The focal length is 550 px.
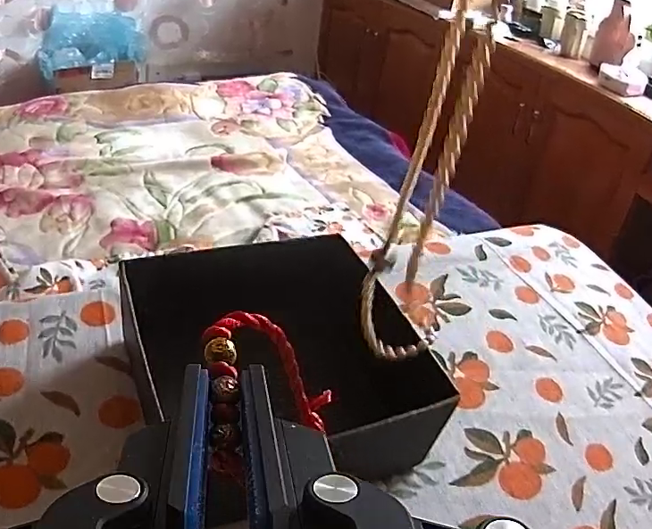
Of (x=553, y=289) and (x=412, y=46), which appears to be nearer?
(x=553, y=289)

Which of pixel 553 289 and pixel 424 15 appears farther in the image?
pixel 424 15

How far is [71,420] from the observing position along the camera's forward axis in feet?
0.802

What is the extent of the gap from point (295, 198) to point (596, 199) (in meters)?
0.844

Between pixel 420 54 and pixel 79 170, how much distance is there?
1251 millimetres

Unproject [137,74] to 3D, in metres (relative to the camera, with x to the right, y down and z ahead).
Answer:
(-0.634, -0.658, 1.729)

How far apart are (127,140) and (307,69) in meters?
1.339

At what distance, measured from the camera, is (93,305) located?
309mm

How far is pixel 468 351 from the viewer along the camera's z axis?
34.3 cm

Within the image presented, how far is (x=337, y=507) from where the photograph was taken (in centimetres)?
7.5

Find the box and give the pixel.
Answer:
[405, 415]

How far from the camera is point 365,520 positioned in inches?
2.86

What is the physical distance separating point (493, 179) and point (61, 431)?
1577 millimetres

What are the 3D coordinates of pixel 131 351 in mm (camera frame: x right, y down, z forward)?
(-93, 43, 254)

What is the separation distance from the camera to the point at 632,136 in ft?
3.906

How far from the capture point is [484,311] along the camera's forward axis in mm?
378

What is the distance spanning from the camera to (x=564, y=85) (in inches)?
52.41

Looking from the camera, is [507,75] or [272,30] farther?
[272,30]
